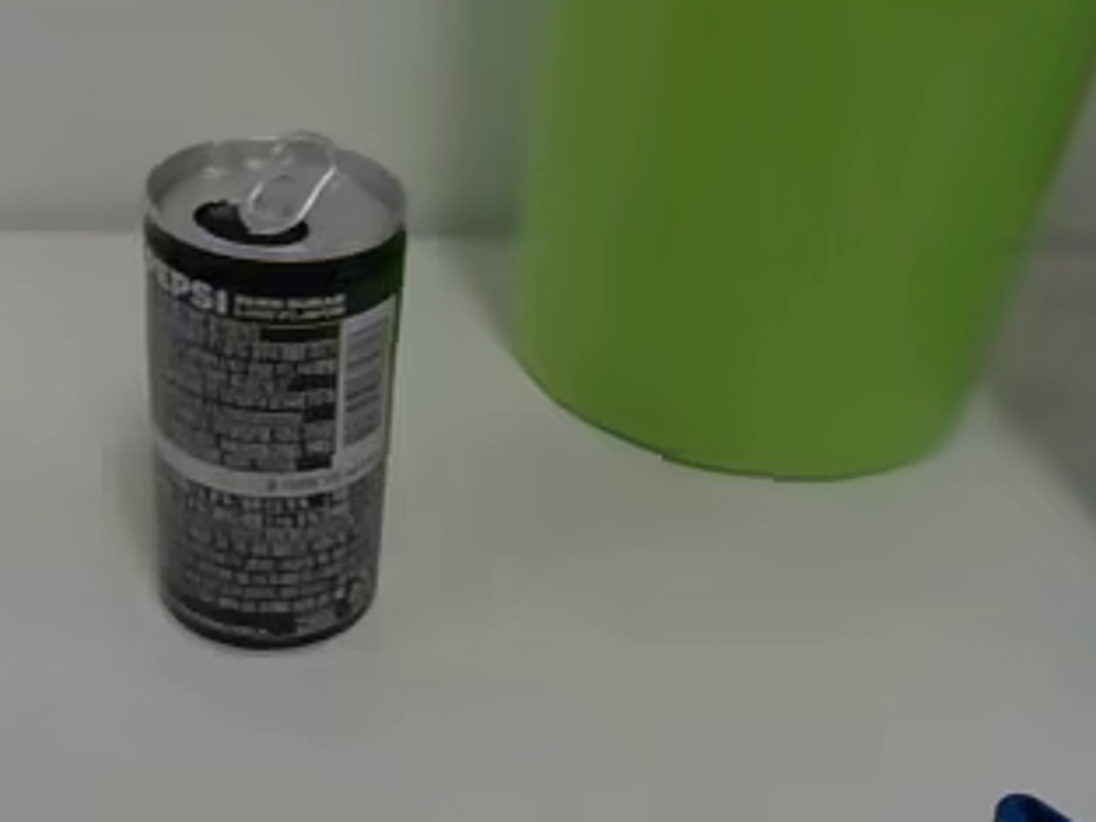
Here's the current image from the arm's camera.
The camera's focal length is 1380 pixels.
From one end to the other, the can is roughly 0.111 m.
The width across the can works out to 0.049 m.
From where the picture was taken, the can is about 0.260 m away.
